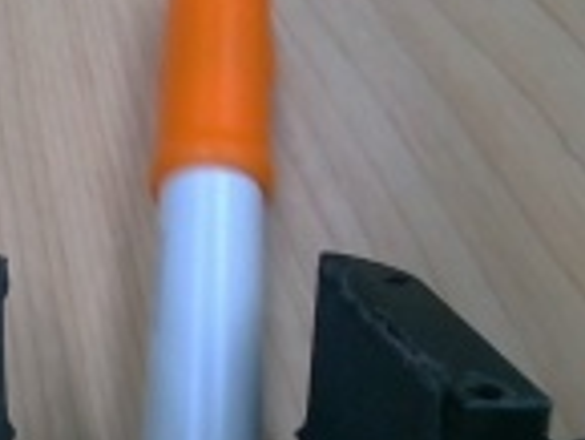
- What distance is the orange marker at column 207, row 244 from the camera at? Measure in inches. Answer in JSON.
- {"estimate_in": 4.6}
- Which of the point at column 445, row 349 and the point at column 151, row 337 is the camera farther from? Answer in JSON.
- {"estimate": "point at column 151, row 337"}
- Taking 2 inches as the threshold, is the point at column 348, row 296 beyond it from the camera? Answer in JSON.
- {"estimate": true}
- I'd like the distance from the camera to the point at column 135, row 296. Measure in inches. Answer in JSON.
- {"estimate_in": 4.8}
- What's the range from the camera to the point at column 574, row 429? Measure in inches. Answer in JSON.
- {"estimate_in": 5.1}
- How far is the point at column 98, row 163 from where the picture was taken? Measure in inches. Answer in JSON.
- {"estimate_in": 5.2}
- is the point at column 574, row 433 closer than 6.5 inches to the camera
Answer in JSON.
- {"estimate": true}
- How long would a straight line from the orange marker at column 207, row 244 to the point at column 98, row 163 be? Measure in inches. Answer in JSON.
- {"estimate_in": 1.0}
